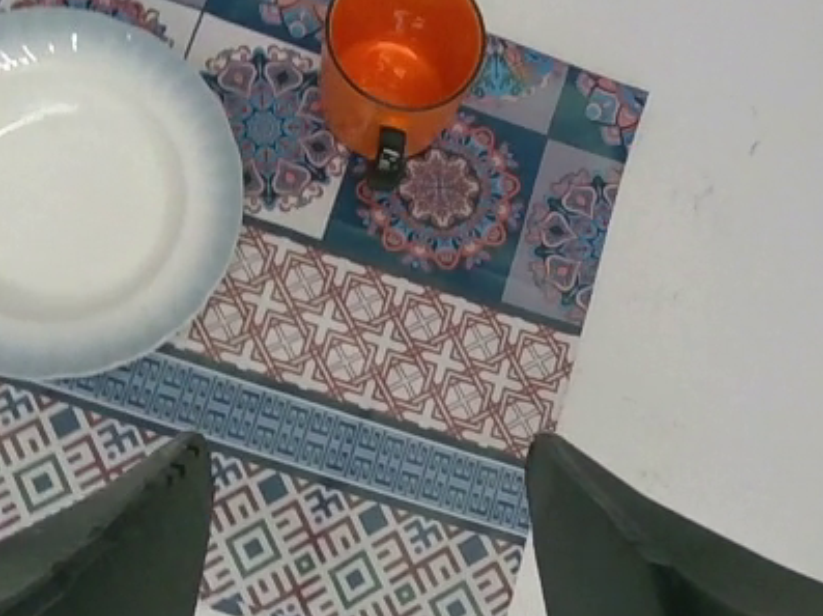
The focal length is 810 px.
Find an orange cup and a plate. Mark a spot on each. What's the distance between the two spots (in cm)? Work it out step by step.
Orange cup: at (405, 32), depth ≈ 49.3 cm
Plate: at (46, 173), depth ≈ 46.5 cm
Gap across the image ≈ 22.8 cm
Depth gap = 49.3 - 46.5 = 2.8 cm
Distance = √(gap across the image² + depth gap²) = √(22.8² + 2.8²) = 23.0 cm
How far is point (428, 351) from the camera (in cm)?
49.4
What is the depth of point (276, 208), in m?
0.493
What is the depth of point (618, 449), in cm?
50.3
